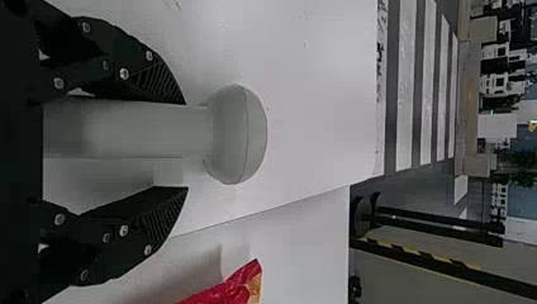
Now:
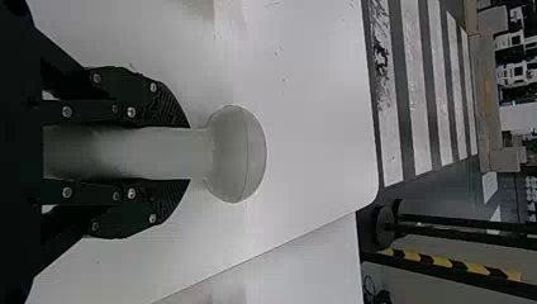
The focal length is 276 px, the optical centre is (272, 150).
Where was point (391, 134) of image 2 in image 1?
[378, 129]
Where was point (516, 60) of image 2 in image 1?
[499, 71]
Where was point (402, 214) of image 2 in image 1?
[379, 207]
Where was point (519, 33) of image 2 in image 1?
[505, 45]
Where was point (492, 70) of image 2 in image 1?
[476, 78]
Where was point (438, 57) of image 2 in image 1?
[429, 59]
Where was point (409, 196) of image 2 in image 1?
[387, 191]
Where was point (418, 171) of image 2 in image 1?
[398, 167]
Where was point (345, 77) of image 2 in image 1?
[357, 56]
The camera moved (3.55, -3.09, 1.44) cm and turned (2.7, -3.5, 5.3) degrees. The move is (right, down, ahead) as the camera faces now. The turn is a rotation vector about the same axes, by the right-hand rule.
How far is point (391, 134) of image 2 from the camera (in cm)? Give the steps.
In image 1: (378, 129)
Lens distortion: small
Without the rotation = (378, 129) rotated by (-2.7, 3.5, -5.3) degrees = (396, 131)
Parallax in x = 396 - 391 = 5 px, too small to triangulate
Depth: about 238.2 cm
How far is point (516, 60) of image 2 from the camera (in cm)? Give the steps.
In image 1: (499, 71)
Lens distortion: small
Without the rotation = (499, 71) rotated by (-2.7, 3.5, -5.3) degrees = (517, 59)
Parallax in x = 517 - 516 = 1 px, too small to triangulate
Depth: about 690.6 cm
